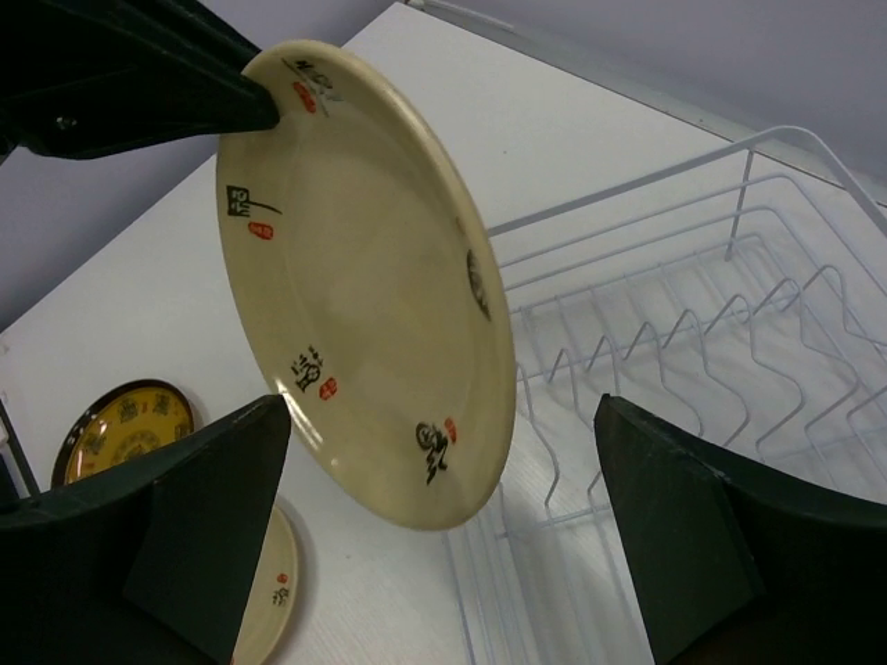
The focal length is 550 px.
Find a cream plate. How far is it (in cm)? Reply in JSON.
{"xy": [365, 277], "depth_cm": 18.3}
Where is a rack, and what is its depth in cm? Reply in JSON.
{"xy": [715, 298], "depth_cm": 44.1}
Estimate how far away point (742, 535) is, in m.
0.07
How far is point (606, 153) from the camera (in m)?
0.54
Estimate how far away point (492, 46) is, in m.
0.66
